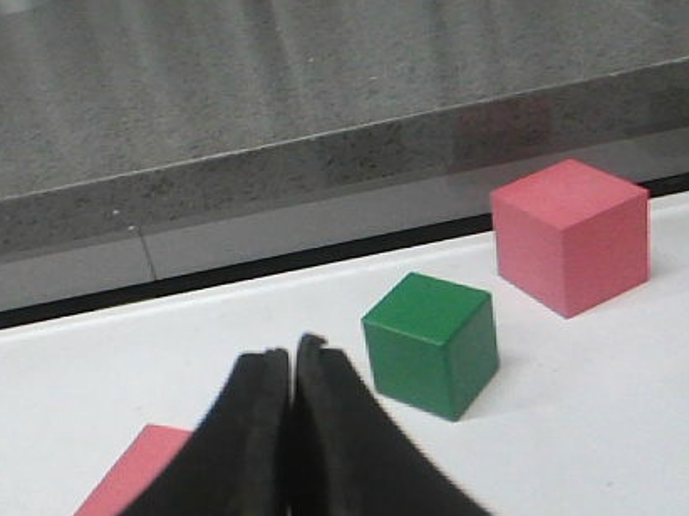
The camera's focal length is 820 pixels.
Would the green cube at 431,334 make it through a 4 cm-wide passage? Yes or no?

No.

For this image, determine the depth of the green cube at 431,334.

39.4 cm.

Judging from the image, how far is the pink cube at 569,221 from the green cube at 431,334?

10.7 cm.

